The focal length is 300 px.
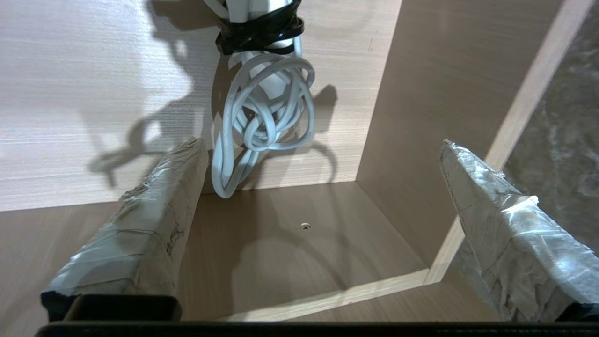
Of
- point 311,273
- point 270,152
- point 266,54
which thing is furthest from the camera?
point 270,152

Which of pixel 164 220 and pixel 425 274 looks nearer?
pixel 164 220

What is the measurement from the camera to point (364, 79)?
26.1 centimetres

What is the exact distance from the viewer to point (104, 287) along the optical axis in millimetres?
62

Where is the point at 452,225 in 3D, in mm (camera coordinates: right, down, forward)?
(104, 39, 206)

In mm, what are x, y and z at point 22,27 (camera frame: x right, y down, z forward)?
(-160, -81, 173)

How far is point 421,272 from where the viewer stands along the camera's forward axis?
8.94 inches

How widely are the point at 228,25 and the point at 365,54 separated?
12.3 cm

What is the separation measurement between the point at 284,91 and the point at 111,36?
113 millimetres

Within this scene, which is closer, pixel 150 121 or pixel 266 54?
pixel 266 54

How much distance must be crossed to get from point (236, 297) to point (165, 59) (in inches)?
6.45

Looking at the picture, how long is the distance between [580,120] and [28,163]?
0.410 metres

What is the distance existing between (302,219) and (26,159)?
205mm

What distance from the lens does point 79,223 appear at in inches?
8.71

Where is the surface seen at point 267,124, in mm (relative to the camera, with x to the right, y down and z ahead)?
(-22, -29, 199)

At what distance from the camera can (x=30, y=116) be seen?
0.197 metres

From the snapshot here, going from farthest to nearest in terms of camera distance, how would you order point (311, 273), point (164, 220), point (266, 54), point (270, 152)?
point (270, 152) > point (311, 273) > point (266, 54) > point (164, 220)

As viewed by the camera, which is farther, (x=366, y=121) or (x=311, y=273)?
(x=366, y=121)

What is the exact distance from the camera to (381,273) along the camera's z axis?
222 mm

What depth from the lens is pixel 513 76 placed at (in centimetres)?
16.0

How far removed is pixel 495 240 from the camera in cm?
8.5

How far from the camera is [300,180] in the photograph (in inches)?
11.73

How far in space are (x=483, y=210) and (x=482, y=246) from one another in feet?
0.036
